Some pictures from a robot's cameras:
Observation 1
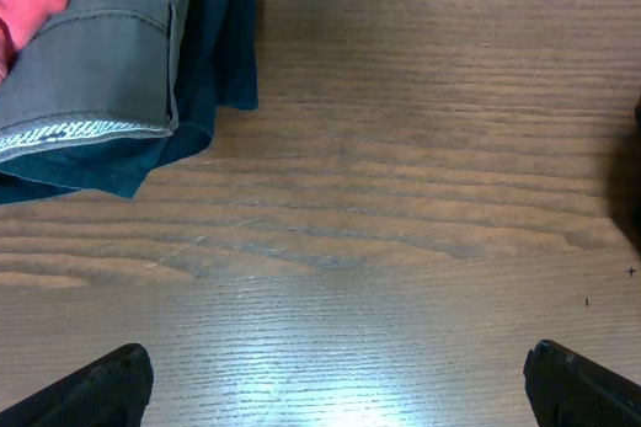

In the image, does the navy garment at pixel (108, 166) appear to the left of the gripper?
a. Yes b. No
a. Yes
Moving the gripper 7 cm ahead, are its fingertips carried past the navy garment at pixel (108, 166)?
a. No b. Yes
a. No
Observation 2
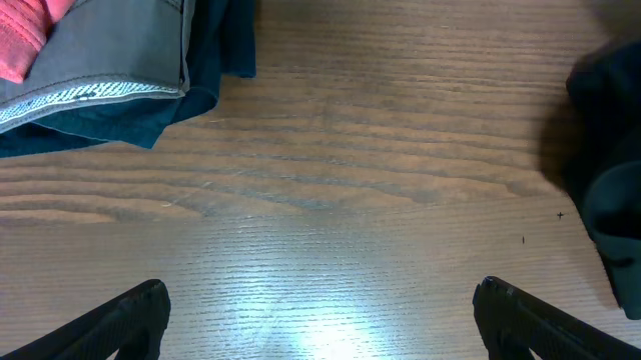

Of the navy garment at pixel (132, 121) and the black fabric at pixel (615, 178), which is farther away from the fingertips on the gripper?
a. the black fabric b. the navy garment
a. the black fabric
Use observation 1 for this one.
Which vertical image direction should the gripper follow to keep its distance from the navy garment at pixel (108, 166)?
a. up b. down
b. down
